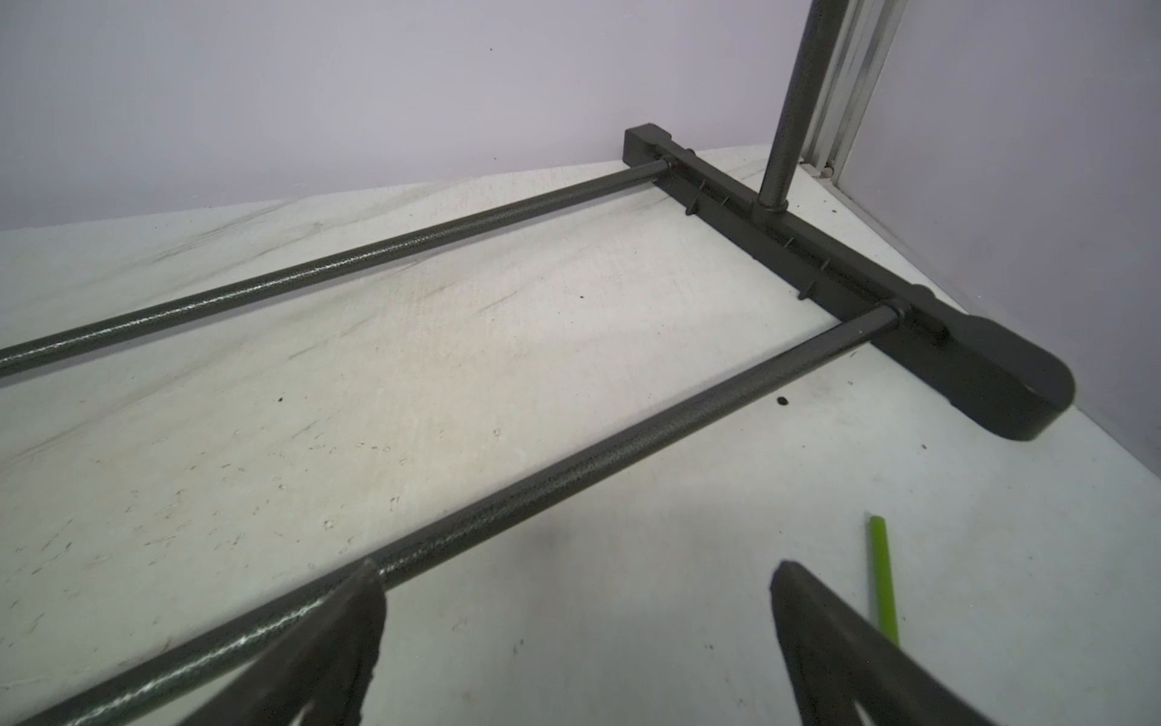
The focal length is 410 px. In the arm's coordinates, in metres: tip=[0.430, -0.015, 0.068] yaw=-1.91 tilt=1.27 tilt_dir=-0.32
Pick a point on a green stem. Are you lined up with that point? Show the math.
Green stem: at (881, 578)
Where the gripper would land if lowered straight down: (582, 646)
Gap right in the image ≈ 0.103 m
Gap up in the image ≈ 0.018 m
Image right, in the arm's axes = (cos(yaw), sin(yaw)) = (cos(-1.91), sin(-1.91)) = (-0.333, -0.943)
Image up, in the arm's axes = (-sin(yaw), cos(yaw)) = (0.943, -0.333)
Move = gap right × image right + gap up × image up = 0.103 × (-0.333, -0.943) + 0.018 × (0.943, -0.333) = (-0.017, -0.103) m
Target = tip + move = (0.430, -0.015) + (-0.017, -0.103) = (0.413, -0.118) m
Length of the move = √((-0.017)² + (-0.103)²) = 0.104 m
Lined up (within 0.02 m)? 0.104 ≥ 0.02, so no
